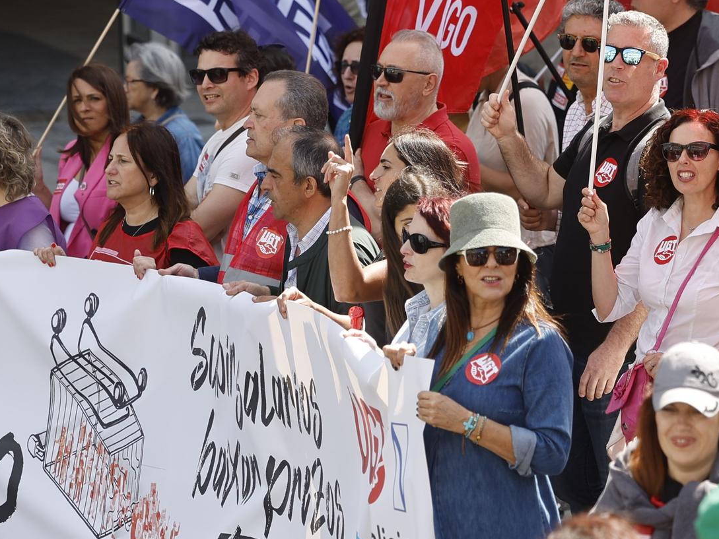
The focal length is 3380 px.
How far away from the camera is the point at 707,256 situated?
432 inches

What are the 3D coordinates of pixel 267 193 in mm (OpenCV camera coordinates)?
(-326, -270, 12022)

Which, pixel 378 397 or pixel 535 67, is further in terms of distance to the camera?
pixel 535 67

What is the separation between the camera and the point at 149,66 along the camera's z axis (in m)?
16.7

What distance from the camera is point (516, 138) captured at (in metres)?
13.3

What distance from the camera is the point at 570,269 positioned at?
1231cm

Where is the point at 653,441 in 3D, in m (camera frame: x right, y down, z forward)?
(0.69, 0.41, 7.97)

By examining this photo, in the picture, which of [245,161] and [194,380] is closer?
[194,380]

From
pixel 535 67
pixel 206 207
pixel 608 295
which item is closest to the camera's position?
pixel 608 295

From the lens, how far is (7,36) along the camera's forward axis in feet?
118

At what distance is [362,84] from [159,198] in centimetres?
187

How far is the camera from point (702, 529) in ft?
20.8

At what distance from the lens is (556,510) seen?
971 centimetres

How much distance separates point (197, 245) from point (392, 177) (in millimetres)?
1360

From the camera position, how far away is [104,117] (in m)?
15.7

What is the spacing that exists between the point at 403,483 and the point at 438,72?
4421mm

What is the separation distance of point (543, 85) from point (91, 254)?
7.52m

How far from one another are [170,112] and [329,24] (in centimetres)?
311

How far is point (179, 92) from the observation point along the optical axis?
16.9 m

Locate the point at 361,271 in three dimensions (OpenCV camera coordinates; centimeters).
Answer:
(1, 1, 1110)

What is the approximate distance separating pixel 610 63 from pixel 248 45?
3.73m

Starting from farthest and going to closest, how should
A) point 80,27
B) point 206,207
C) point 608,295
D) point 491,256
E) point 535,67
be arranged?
point 80,27
point 535,67
point 206,207
point 608,295
point 491,256
